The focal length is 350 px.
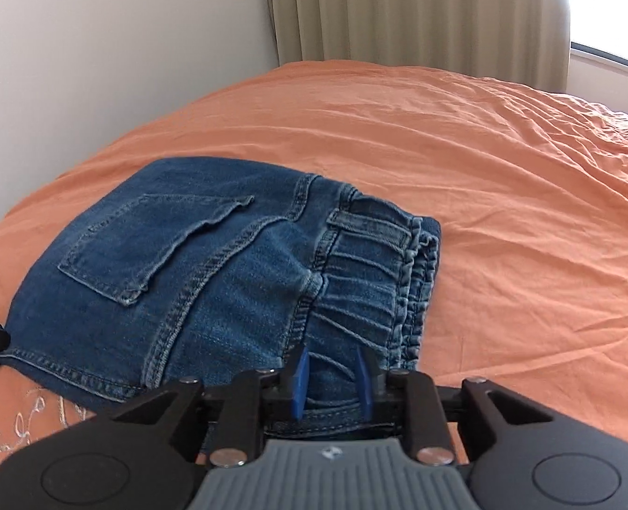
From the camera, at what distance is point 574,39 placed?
40.13 inches

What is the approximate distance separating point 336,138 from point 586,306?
1.008 ft

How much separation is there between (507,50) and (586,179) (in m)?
1.173

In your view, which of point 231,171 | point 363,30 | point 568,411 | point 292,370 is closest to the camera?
point 292,370

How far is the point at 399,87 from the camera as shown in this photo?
61.5 centimetres

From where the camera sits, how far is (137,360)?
129mm

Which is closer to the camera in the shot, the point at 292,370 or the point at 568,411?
the point at 292,370

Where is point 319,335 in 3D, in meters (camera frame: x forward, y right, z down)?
(0.147, 0.002, 0.034)

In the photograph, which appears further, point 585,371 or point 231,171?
point 231,171

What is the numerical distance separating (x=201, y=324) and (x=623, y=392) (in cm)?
22.9

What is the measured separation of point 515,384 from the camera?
0.151m

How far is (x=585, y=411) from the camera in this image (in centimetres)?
12.7

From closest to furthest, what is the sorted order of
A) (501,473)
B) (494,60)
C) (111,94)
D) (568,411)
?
(501,473) → (568,411) → (111,94) → (494,60)

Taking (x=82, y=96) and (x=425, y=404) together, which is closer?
(x=425, y=404)

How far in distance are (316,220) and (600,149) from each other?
51.0 cm

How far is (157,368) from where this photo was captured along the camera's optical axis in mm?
125

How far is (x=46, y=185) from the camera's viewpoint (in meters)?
0.404

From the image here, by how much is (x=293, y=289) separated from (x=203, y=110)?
0.516 metres

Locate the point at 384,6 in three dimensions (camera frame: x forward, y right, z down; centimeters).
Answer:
(116.9, 27.5, -104.9)

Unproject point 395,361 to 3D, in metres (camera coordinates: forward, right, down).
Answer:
(0.144, 0.035, 0.046)

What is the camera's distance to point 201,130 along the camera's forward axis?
18.20 inches

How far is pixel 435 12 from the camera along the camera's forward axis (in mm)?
1111

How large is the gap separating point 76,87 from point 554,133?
1.161 metres
